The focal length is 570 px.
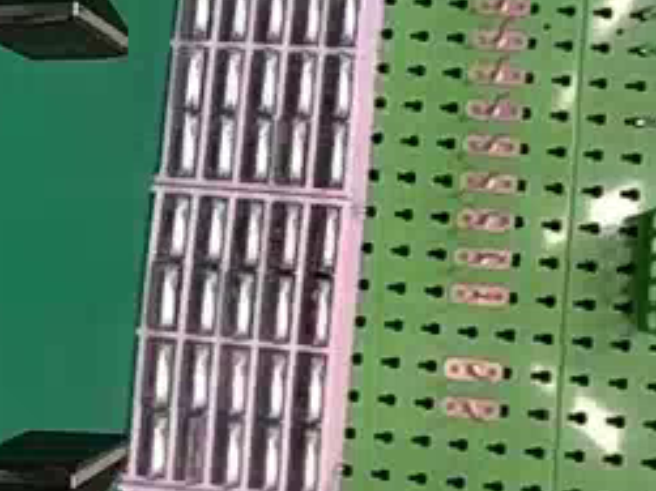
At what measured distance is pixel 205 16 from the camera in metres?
0.655

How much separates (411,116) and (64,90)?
0.428m

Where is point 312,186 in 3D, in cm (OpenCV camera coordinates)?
(-1.5, -6.4, 62.6)

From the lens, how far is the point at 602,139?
2.355ft

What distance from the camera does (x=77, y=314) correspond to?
545 millimetres

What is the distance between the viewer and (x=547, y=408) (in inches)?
27.70

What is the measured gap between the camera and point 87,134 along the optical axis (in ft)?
1.778

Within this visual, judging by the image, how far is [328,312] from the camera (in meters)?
0.614

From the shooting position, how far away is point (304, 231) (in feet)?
2.027

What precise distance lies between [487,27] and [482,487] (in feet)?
2.026

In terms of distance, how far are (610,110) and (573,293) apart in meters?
0.251

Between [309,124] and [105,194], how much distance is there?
218mm

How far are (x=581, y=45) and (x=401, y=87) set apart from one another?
0.825ft

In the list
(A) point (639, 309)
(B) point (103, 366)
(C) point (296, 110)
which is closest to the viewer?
(B) point (103, 366)

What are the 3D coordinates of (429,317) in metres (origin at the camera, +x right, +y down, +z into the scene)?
(0.137, 0.096, 0.741)

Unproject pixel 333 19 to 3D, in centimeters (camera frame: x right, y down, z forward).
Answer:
(0.7, -25.4, 63.6)

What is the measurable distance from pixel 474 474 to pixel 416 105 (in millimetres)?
502

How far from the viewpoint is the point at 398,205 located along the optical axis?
761mm

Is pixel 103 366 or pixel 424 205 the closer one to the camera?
pixel 103 366

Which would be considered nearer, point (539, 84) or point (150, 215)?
point (150, 215)

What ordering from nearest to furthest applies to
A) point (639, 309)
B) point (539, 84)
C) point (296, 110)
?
1. point (296, 110)
2. point (639, 309)
3. point (539, 84)

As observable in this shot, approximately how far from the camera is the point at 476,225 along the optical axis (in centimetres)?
73.9
